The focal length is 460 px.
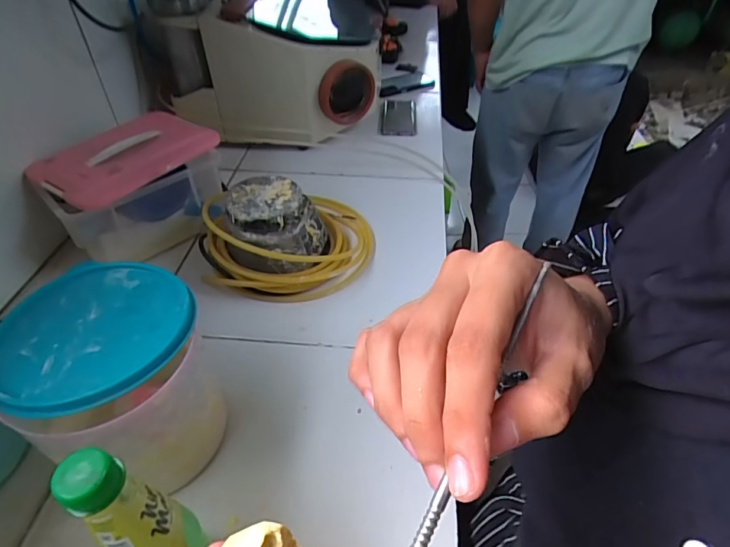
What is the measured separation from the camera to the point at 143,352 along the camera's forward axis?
14.64 inches

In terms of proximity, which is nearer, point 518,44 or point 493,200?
point 518,44

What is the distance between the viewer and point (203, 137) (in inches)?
28.90

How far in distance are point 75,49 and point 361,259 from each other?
1.841ft

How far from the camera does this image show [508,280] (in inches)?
6.52

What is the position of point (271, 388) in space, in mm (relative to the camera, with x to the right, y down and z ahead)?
(-109, 133, 527)

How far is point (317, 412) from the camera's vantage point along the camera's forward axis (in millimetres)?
510

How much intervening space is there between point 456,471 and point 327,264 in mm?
480

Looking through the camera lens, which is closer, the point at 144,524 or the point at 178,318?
the point at 144,524

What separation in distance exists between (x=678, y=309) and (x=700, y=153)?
8.9cm

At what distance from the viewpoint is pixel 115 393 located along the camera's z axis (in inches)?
13.57

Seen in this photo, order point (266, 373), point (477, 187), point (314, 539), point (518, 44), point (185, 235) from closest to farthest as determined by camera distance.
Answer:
point (314, 539) → point (266, 373) → point (185, 235) → point (518, 44) → point (477, 187)

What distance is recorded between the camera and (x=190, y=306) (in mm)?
409

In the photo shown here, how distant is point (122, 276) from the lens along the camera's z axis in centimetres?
44.6

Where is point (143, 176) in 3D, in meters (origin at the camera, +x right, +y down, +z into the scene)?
(-0.306, -0.135, 0.631)

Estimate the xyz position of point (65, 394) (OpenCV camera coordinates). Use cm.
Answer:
(-22.3, 9.0, 34.0)

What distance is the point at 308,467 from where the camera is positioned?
18.51 inches

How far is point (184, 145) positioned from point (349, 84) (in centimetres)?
32.5

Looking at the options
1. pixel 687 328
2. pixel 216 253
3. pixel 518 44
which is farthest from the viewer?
pixel 518 44

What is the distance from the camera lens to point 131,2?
0.788 m

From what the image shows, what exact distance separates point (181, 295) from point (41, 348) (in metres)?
0.117

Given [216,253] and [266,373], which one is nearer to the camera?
[266,373]

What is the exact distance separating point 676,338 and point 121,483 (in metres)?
0.294
